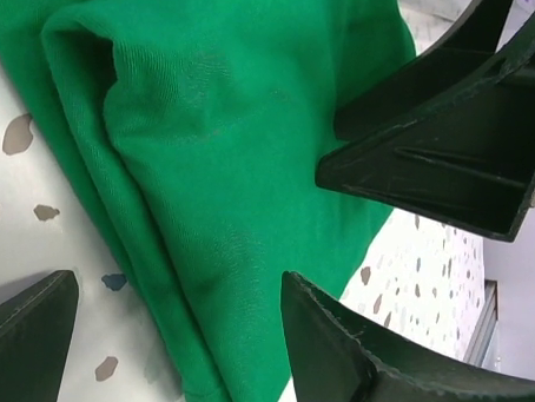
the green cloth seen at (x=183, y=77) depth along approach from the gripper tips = 1.6 in.
